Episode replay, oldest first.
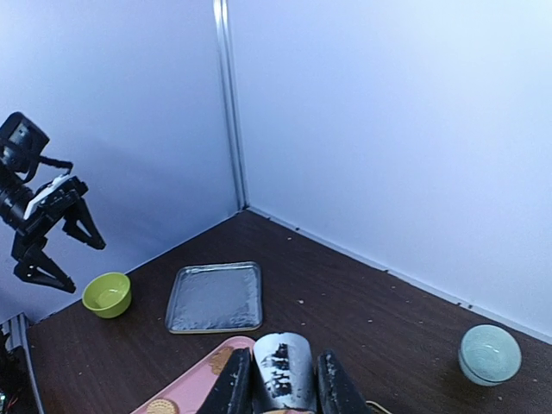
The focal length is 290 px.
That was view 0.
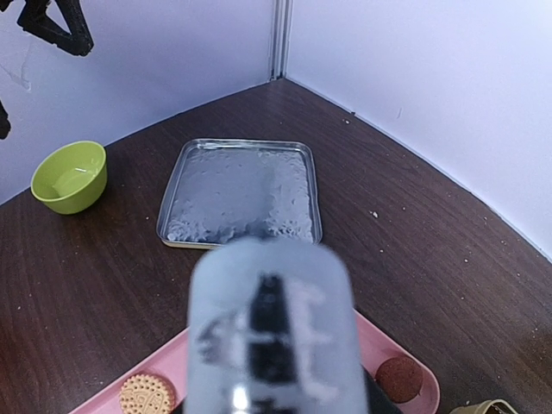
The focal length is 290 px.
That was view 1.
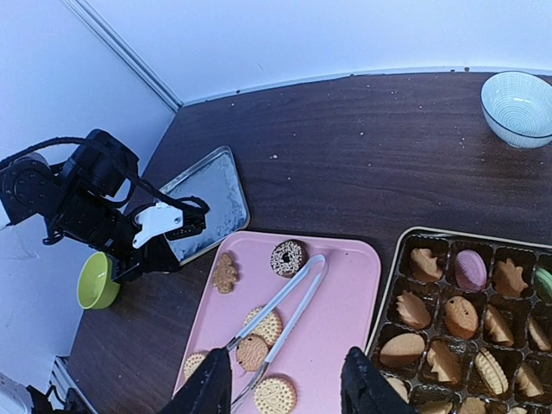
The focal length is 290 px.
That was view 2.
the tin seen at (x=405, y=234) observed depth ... 9.8 in
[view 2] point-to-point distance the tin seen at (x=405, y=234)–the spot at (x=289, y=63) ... 16.5 in
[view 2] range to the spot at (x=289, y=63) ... 20.6 in
